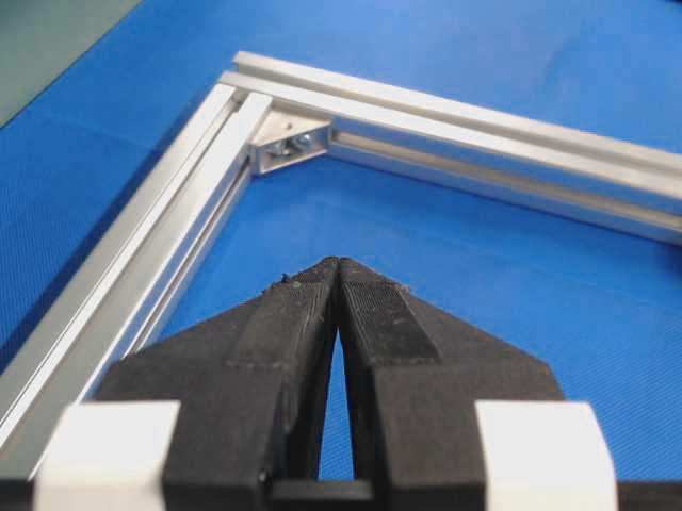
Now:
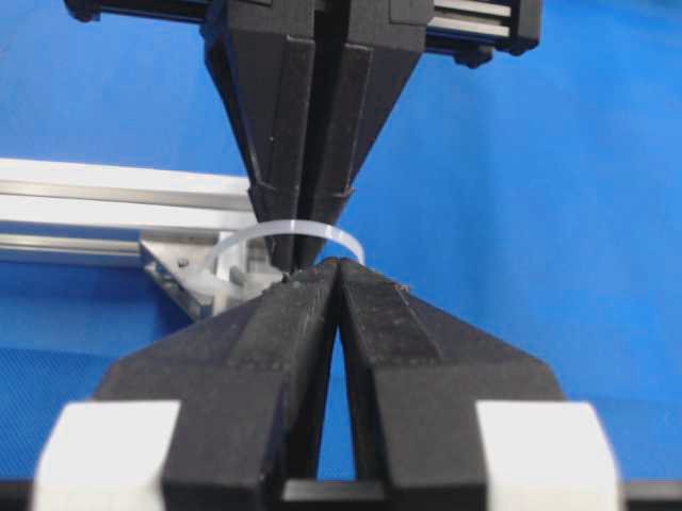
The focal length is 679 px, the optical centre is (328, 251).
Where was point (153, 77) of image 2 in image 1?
[670, 98]
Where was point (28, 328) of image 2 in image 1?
[603, 274]
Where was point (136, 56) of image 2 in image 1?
[652, 81]
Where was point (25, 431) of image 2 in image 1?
[616, 352]
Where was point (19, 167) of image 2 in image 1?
[611, 143]
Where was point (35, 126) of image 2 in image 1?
[579, 121]
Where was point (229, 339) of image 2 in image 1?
on the gripper
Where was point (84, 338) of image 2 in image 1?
[651, 292]
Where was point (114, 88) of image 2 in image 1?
[638, 103]
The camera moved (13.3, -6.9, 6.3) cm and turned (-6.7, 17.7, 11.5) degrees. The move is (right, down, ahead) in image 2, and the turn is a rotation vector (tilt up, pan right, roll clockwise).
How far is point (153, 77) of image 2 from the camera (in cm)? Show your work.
In image 1: (670, 98)
Lens distortion: small
Corrected for the turn = (670, 98) rotated by (6.7, -17.7, -11.5) degrees = (403, -12)
Shift in x = 403 - 153 = 250 px
Pixels from centre = 403 - 328 = 75 px
Depth = (focal length · move right - pixels from centre · move ahead) / shift = (679 · 13.3 - 75 · 6.3) / 250 = (9030.7 - 472.5) / 250 = 8558.2 / 250 = 34.2 cm
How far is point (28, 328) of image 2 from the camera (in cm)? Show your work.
In image 1: (603, 274)
Lens distortion: small
Corrected for the turn = (603, 274) rotated by (6.7, -17.7, -11.5) degrees = (373, 164)
Shift in x = 373 - 28 = 345 px
Pixels from centre = 373 - 328 = 45 px
Depth = (focal length · move right - pixels from centre · move ahead) / shift = (679 · 13.3 - 45 · 6.3) / 345 = (9030.7 - 283.5) / 345 = 8747.2 / 345 = 25.4 cm
